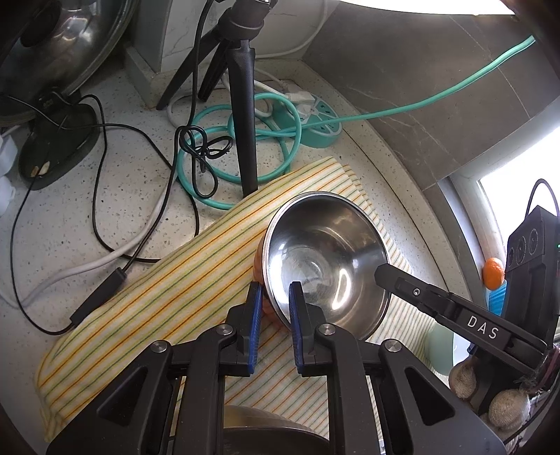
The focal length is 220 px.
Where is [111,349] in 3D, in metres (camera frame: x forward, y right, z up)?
(0.107, -0.121, -0.086)

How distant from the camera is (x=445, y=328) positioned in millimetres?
202

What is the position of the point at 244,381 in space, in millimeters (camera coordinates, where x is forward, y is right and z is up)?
(140, -25, -118)

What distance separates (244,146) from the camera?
0.17m

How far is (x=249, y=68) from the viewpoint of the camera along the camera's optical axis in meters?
0.12

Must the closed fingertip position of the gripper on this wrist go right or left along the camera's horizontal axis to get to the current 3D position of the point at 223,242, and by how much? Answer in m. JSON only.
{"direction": "left", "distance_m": 0.041}

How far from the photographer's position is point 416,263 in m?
0.33

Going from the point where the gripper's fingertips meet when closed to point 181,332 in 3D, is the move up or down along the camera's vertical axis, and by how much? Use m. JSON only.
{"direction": "down", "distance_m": 0.039}

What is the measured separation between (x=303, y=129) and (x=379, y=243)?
19.4 centimetres

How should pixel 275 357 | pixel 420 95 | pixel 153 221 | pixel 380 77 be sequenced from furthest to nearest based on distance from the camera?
pixel 380 77
pixel 420 95
pixel 153 221
pixel 275 357

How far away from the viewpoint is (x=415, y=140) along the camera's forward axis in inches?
11.47

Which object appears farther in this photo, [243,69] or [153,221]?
[153,221]

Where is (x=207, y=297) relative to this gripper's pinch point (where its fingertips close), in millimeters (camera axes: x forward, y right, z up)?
(20, -51, -14)

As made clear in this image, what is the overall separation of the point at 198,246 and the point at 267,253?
0.220ft

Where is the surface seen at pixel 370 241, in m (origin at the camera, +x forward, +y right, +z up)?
(0.167, 0.078, -0.007)

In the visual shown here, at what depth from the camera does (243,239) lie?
174 mm

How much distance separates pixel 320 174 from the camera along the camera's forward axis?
23.4 cm

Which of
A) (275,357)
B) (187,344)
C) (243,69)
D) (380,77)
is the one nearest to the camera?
(187,344)

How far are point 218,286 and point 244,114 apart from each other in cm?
13.6

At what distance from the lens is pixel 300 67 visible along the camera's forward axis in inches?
13.16

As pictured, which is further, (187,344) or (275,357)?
(275,357)

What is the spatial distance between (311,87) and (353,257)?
35.7 cm

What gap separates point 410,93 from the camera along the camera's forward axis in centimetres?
24.6

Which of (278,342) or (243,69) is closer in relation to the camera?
(243,69)

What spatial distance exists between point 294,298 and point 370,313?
0.273ft

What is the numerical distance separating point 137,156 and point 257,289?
0.20m

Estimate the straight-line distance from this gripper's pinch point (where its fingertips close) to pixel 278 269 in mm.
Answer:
26
